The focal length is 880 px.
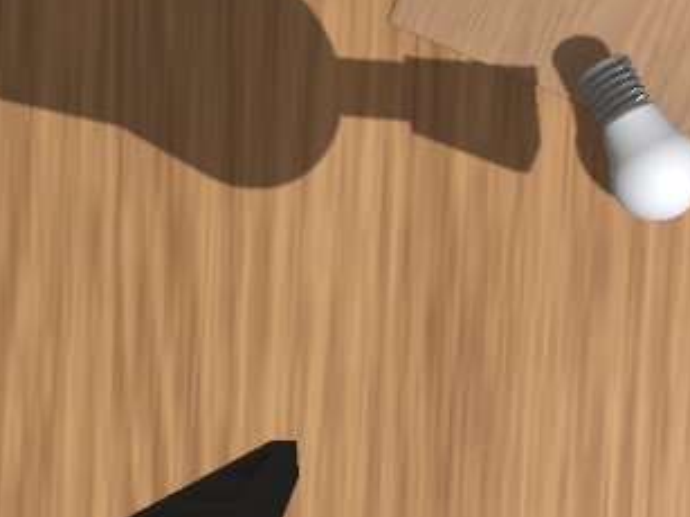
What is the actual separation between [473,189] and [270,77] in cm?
8.0

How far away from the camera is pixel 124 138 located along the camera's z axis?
33.0 centimetres

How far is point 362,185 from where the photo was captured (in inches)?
11.69

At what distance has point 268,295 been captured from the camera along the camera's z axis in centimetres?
30.8

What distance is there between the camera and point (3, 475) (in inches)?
13.54

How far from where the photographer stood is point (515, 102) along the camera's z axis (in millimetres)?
279

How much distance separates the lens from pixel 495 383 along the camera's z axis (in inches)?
10.94

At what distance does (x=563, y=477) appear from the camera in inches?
10.57

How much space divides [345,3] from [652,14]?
3.95 inches

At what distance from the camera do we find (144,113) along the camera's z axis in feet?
1.073

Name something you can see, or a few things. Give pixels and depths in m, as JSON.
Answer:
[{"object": "bulb", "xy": [641, 144], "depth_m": 0.238}]

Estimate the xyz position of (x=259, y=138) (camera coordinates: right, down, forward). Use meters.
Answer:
(-0.027, -0.040, 0.311)

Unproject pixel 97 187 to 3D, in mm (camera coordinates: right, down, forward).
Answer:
(-84, -24, 333)
